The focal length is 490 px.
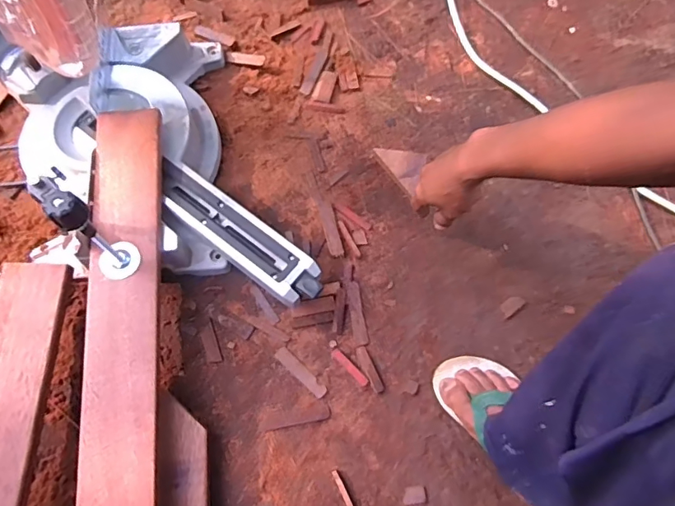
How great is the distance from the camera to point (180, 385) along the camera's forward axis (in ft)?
2.158

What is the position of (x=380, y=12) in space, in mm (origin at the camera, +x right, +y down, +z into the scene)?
(80, -450, 949)

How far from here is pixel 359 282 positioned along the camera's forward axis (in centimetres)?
72.5

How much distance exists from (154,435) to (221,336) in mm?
173

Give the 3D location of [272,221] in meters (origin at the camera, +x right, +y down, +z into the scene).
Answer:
(-0.104, -0.048, 0.768)

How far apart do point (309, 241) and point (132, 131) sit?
29.5cm

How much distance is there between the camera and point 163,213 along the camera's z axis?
2.256 ft

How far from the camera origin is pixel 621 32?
937mm

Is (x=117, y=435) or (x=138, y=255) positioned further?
(x=138, y=255)

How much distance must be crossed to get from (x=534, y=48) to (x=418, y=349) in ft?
2.011

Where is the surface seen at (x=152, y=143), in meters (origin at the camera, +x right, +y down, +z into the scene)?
(-0.260, -0.153, 0.686)

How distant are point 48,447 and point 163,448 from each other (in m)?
0.170

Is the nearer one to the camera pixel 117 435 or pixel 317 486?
pixel 117 435

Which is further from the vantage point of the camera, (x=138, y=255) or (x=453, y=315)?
(x=453, y=315)

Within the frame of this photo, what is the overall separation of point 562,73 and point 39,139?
86.2 centimetres

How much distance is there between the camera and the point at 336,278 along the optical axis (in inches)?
28.67

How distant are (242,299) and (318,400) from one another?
0.183 metres

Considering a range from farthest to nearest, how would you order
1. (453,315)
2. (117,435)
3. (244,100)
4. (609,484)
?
(244,100)
(453,315)
(117,435)
(609,484)

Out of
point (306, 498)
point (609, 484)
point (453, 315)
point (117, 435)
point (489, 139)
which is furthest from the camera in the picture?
point (453, 315)

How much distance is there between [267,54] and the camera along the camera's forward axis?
2.915ft

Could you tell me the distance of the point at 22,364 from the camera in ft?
1.916

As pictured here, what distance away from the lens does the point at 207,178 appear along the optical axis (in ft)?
2.443

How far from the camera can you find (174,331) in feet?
2.242
